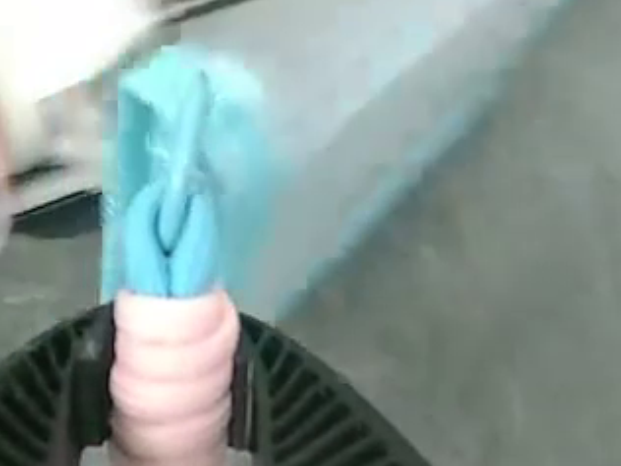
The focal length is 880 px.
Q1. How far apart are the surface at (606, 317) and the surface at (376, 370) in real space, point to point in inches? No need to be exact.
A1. 4in

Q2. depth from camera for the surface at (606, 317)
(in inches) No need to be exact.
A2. 14in

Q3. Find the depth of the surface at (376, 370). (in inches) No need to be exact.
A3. 13in

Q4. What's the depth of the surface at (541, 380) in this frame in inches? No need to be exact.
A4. 14in

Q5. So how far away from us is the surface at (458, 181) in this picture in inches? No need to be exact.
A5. 13in

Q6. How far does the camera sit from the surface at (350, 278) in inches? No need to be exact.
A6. 13in

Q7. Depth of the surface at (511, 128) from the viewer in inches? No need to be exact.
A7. 13in

